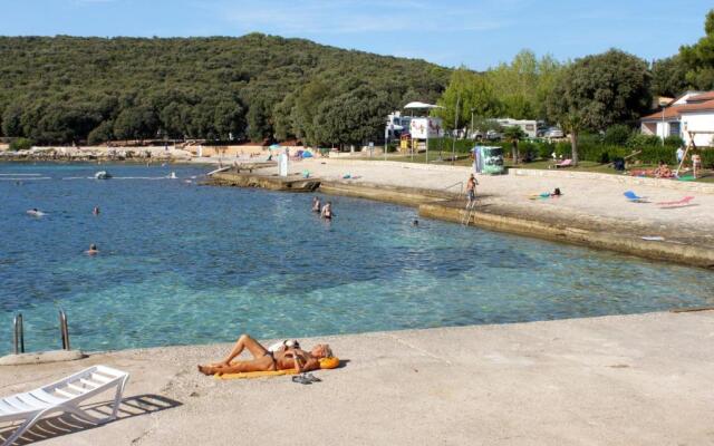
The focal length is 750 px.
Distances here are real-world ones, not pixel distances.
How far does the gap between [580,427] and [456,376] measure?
90.1 inches

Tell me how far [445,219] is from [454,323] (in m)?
21.4

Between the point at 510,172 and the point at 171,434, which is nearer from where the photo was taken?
the point at 171,434

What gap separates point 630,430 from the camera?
853 centimetres

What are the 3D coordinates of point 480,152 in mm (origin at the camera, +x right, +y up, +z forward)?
(8276, 4756, 50250)

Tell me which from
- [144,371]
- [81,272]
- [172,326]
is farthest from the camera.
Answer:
[81,272]

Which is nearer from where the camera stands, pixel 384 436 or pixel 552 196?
pixel 384 436

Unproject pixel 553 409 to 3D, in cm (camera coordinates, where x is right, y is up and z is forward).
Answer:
(243, -230, 923)

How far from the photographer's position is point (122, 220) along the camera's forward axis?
42406 mm

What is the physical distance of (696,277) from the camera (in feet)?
74.7

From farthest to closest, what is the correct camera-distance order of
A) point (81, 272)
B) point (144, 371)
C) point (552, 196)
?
point (552, 196)
point (81, 272)
point (144, 371)

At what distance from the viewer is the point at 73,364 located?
11227 mm

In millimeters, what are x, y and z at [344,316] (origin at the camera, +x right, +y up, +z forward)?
(-324, -2353, 18906)

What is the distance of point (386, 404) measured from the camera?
9.45 meters

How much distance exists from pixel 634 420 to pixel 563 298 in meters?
12.2

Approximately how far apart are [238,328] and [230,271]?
8110 millimetres

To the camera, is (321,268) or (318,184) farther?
(318,184)

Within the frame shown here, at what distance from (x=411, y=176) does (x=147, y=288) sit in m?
34.9

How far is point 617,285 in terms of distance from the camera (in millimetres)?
22109

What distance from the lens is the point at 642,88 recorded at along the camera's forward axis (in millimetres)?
59094

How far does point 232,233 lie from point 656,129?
37.2 m

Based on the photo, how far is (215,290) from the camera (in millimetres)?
22453

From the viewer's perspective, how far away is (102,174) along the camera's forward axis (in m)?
77.9
